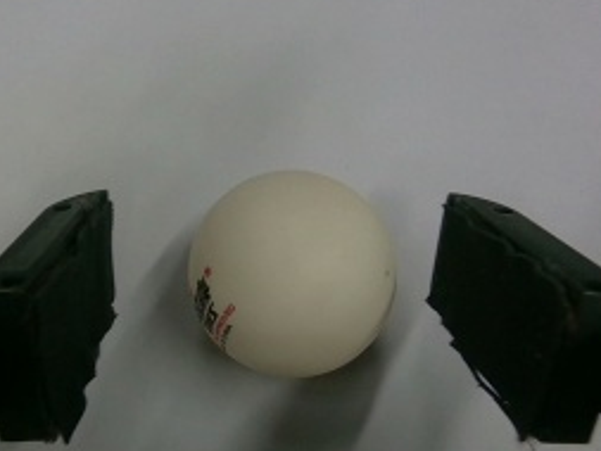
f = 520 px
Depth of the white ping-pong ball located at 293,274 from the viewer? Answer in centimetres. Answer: 8.7 cm
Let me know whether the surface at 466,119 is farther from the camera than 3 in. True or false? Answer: true
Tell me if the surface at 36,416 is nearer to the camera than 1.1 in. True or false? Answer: false
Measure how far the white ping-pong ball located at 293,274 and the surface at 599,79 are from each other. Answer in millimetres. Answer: 125 mm
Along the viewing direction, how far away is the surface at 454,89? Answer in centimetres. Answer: 15.3 cm
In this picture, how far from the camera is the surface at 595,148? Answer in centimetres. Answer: 15.1 cm
